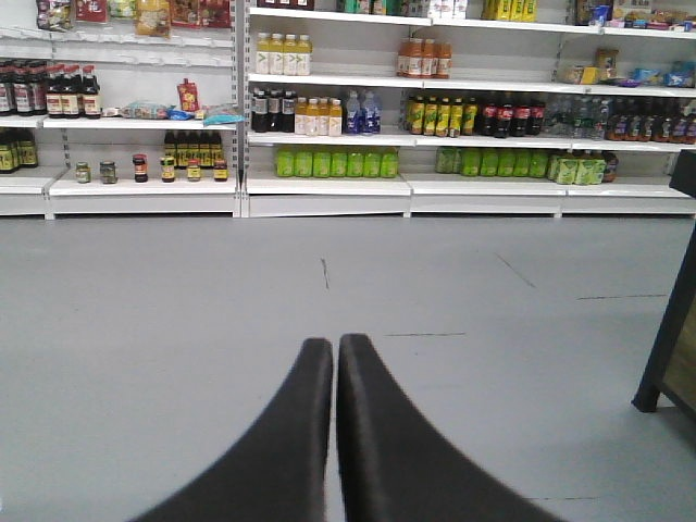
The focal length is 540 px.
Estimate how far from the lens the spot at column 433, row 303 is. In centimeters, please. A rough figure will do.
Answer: Estimated at 205 centimeters.
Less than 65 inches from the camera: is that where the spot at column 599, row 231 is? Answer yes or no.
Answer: no
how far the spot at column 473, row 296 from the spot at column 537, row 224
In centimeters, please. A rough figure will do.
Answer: I'd say 103 centimeters.
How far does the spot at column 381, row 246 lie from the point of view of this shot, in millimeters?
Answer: I'd estimate 2537 millimeters.
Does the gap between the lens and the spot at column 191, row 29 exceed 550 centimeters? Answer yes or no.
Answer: no
